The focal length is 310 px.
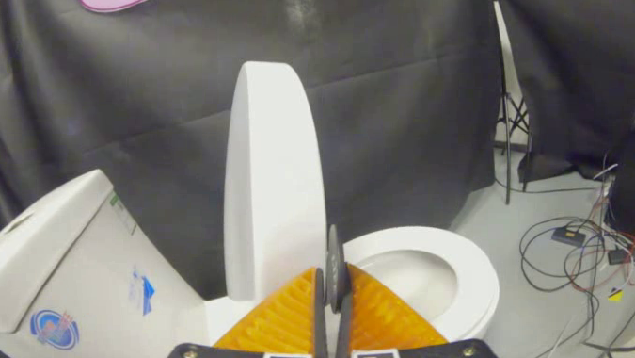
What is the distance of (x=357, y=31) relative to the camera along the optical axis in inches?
26.21

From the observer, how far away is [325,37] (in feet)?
2.133

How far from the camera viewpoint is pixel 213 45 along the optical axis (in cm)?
58.3

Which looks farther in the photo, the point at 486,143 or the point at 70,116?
the point at 486,143

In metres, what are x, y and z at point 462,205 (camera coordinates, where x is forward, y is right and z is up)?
(1.046, 0.530, -0.122)

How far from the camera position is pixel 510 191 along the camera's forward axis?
1.116 m

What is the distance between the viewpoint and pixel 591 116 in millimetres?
877

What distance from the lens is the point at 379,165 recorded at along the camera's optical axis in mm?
803

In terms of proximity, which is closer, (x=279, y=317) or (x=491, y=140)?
(x=279, y=317)

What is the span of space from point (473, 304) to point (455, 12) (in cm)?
86.4

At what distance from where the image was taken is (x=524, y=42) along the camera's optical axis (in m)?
0.916

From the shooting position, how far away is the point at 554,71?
35.25 inches

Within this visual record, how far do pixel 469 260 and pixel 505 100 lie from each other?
3.259 feet

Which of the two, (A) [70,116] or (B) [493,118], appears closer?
(A) [70,116]

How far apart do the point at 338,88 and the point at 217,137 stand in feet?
1.012

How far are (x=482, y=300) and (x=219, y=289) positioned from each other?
0.704 m

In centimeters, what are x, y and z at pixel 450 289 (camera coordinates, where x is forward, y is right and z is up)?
(43.1, 20.7, -20.7)

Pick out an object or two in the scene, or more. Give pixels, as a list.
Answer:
- white tank (50, 273)
- seat ring (464, 273)
- white toilet lid (272, 179)
